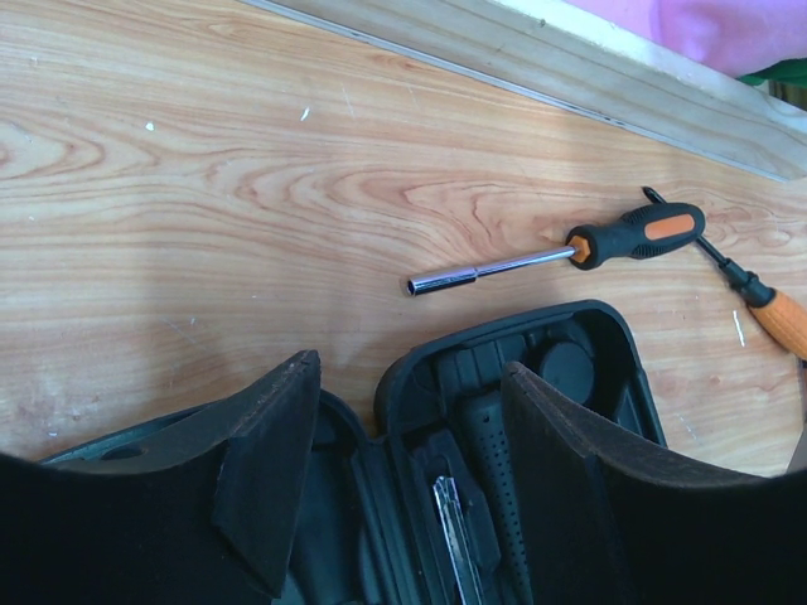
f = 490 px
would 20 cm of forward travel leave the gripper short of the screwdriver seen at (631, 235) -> no
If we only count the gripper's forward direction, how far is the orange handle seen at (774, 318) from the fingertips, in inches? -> 5.3 in
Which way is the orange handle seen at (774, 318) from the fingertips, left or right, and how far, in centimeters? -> right 25.0 cm
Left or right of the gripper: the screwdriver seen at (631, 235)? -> right
